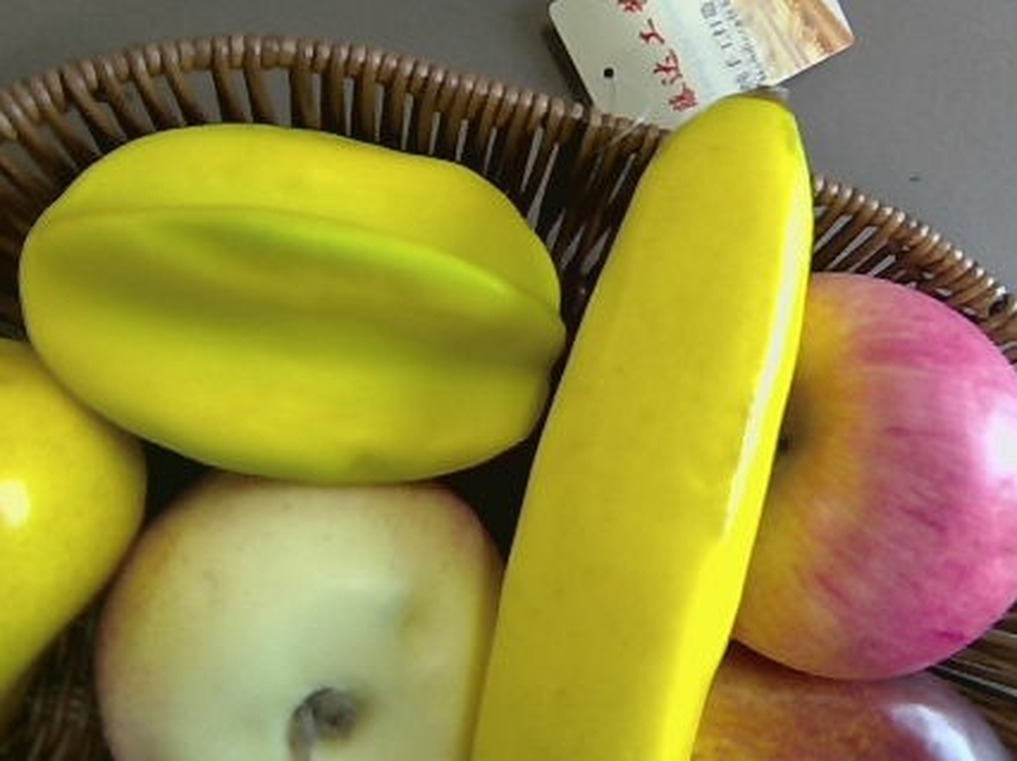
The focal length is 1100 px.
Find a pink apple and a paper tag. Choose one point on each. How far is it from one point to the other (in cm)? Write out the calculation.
Pink apple: at (903, 535), depth: about 20.1 cm
Paper tag: at (726, 10), depth: about 27.5 cm
Offset in the image plane: about 11.7 cm
Depth offset = 27.5 - 20.1 = 7.4 cm
Total distance = sqrt(offset in the image plane^2 + depth offset^2) = sqrt(11.7^2 + 7.4^2) = 13.8 cm
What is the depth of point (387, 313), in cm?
20.0
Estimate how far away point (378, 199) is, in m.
0.207
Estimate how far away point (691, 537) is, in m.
0.176
